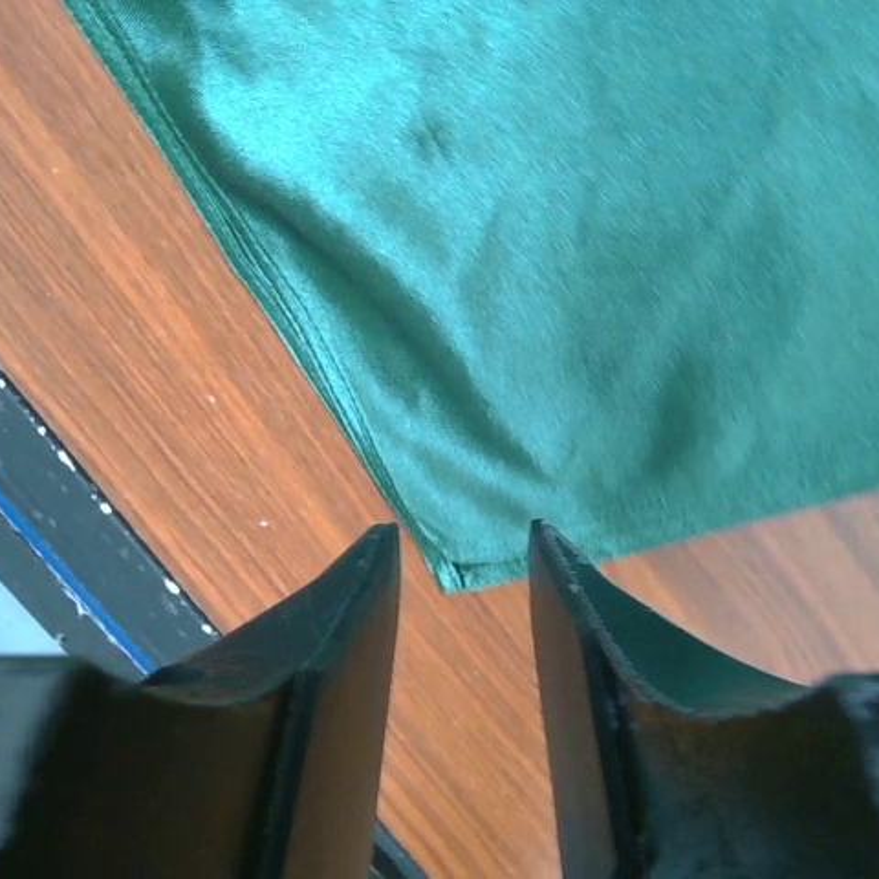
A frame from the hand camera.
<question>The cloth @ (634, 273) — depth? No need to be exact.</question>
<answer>0.16 meters.</answer>
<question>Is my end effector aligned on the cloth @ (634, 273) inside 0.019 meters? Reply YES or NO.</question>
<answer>NO.</answer>
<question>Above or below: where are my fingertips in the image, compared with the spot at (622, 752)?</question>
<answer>Above.</answer>
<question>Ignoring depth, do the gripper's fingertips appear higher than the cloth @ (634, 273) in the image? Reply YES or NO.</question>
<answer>NO.</answer>
